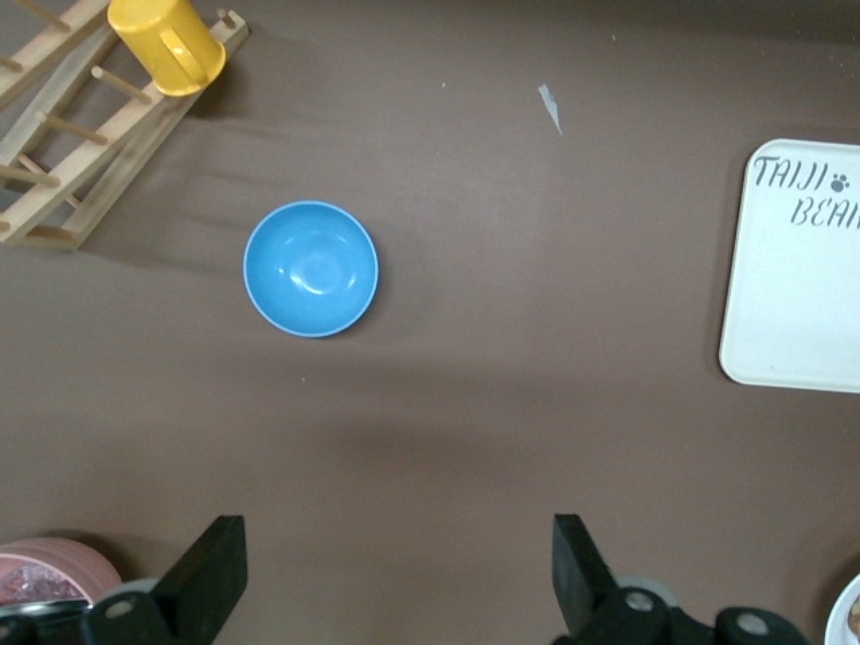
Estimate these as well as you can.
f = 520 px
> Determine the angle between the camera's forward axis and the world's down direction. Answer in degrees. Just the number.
6
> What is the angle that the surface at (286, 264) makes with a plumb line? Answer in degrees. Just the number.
66
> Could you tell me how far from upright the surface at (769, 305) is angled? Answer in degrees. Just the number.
90
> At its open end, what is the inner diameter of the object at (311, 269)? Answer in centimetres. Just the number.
13
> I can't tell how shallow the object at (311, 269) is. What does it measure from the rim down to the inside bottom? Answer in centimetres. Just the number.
3
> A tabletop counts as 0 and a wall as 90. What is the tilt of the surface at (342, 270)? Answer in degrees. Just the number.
7
